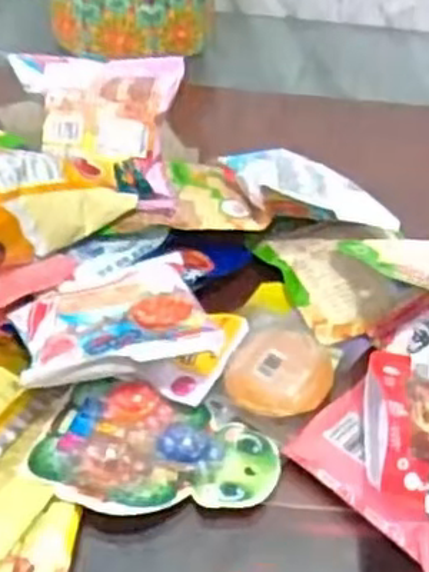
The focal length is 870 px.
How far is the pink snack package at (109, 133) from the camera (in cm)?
68.4
